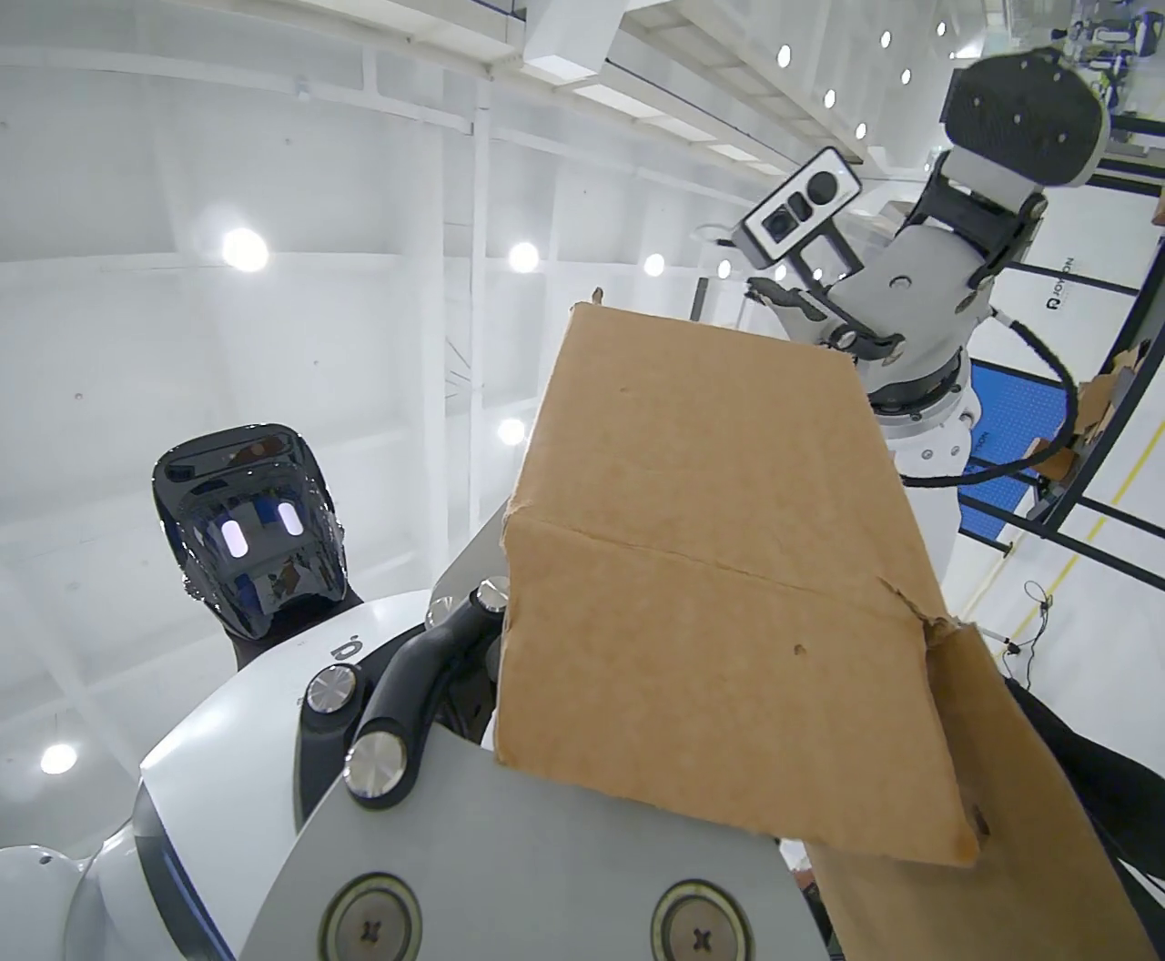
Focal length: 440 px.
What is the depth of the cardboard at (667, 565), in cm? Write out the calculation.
Real size ≈ 7.1 cm
Opposite edges: (503, 534), (940, 619)
Apparent size = √((940 − 503)² + (619 − 534)²) = 445 px
Depth = focal length × real size / apparent size = 440 × 7.1 / 445 = 7.0 cm
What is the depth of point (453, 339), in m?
3.958
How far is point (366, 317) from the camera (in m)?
3.564
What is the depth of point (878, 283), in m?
0.186
